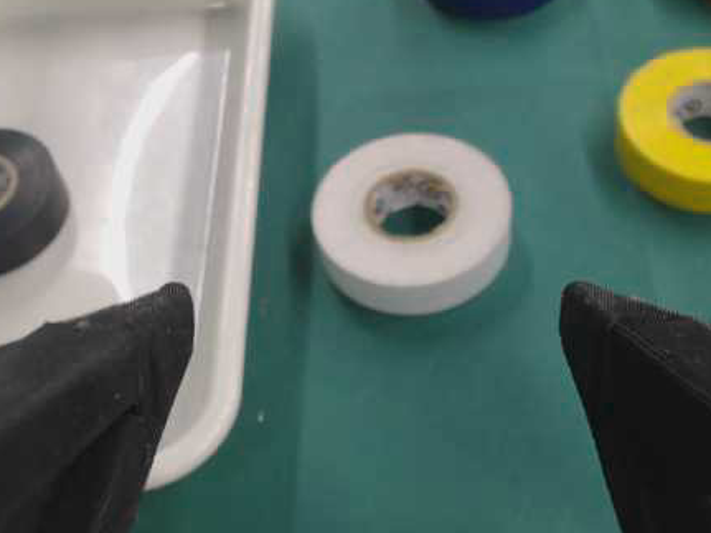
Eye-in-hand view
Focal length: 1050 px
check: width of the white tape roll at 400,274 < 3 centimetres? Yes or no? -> No.
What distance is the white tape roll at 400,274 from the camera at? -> Looks like 38.0 centimetres.
